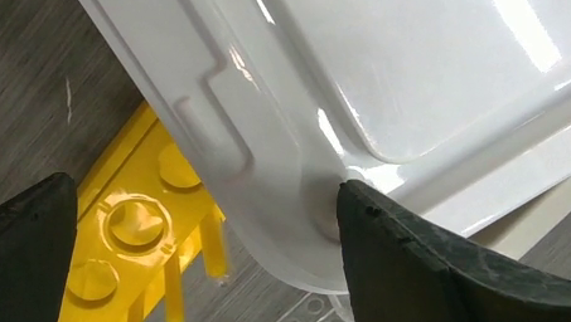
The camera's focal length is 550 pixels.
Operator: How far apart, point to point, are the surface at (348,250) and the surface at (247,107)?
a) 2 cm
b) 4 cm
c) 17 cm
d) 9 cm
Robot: b
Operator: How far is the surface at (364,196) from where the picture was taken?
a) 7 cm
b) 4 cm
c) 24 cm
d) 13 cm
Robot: d
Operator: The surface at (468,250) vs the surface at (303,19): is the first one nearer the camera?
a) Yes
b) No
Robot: a
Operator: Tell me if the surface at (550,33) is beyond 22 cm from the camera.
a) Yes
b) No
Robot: b
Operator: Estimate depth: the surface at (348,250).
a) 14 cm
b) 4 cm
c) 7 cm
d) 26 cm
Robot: a
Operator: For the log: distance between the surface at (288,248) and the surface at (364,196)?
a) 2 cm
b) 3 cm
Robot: b
